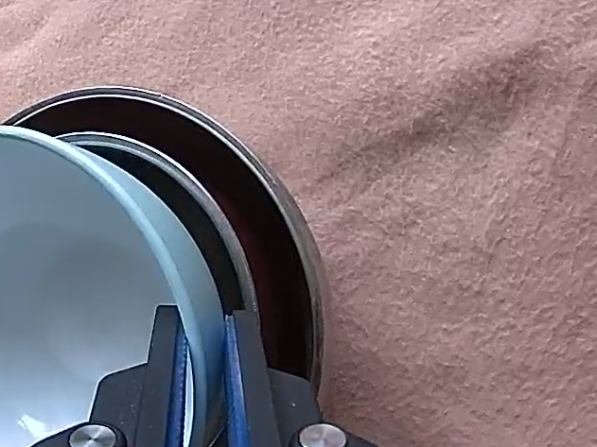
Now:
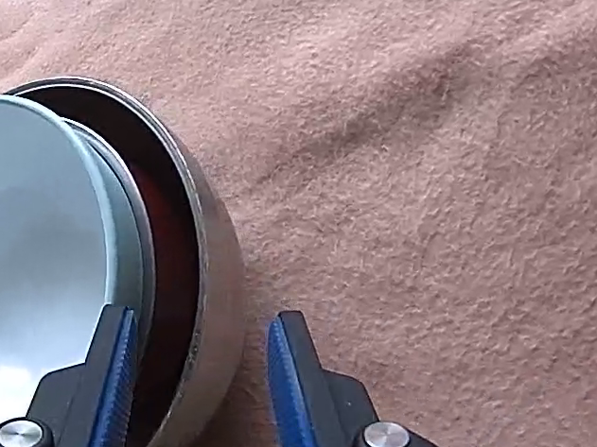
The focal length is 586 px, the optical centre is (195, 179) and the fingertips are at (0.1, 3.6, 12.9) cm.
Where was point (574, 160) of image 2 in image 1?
out of view
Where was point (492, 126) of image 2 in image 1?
[559, 132]
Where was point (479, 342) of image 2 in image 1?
[539, 345]
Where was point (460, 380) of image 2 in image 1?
[521, 380]
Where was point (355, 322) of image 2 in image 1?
[422, 326]
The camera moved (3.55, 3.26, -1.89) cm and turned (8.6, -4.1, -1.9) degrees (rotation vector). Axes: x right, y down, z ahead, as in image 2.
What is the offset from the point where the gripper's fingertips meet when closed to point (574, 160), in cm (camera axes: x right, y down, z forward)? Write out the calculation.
In image 1: out of view, so can't triangulate
Depth by eye ≈ 16.8 cm
Right of the camera ≈ 12.8 cm
Down from the camera ≈ -0.6 cm
Offset = (right, down, depth) - fingertips = (12.8, -0.6, 16.8) - (0.1, 3.6, 12.9) = (12.7, -4.2, 3.9) cm
Would the fingertips close on that exact spot? no
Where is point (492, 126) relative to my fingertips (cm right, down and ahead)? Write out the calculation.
In image 1: (559, 132)
Lens distortion: too large to triangulate
Depth by eye ≈ 18.6 cm
Right of the camera ≈ 10.4 cm
Down from the camera ≈ -1.9 cm
Offset = (right, down, depth) - fingertips = (10.4, -1.9, 18.6) - (0.1, 3.6, 12.9) = (10.3, -5.5, 5.7) cm
Would the fingertips close on that exact spot? no
